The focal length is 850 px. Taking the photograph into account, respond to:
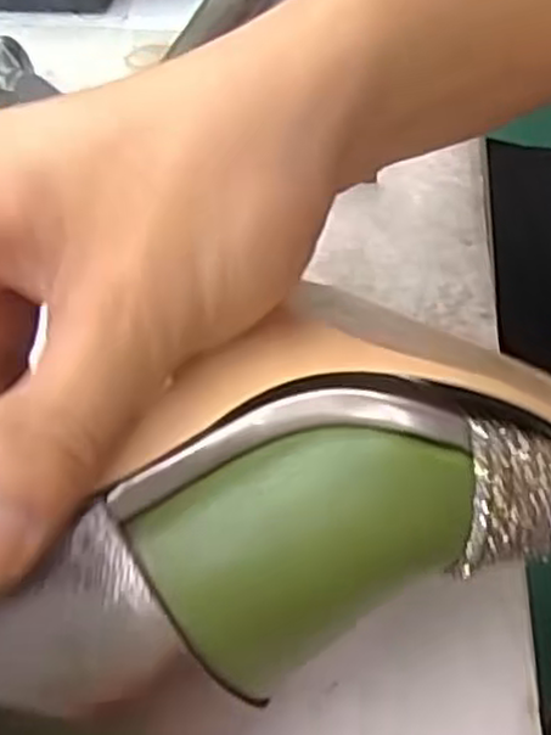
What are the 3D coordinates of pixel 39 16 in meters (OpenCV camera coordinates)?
(-0.111, -0.165, 0.388)

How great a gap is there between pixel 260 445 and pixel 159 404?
0.025 m

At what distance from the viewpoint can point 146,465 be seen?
0.653ft

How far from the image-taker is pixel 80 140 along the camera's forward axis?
183mm

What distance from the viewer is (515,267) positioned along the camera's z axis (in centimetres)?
49.3

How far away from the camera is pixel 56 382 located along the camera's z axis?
0.180 m

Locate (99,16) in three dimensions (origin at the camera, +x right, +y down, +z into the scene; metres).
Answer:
(-0.082, -0.164, 0.383)

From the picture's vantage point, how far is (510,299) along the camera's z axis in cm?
50.2

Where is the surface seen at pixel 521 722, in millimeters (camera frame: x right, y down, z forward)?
(65, 90, 241)

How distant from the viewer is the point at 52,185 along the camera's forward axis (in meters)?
0.181

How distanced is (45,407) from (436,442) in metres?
0.084

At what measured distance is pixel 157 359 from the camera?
7.30 inches

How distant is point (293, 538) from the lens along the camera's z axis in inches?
8.04

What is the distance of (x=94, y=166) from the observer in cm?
18.1
